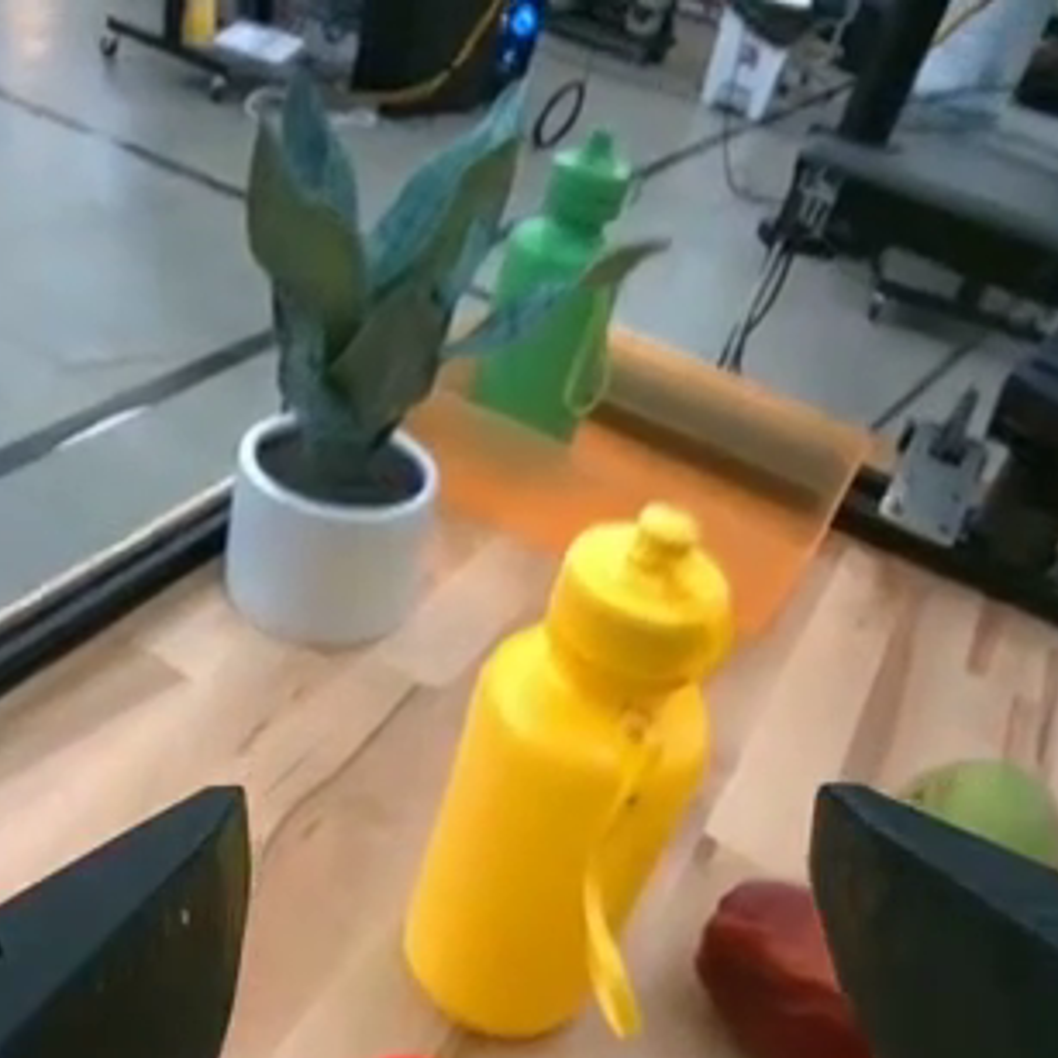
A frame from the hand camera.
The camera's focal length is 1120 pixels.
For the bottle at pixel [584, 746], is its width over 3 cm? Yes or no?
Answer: yes
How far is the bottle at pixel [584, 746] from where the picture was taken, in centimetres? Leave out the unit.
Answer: 30.5
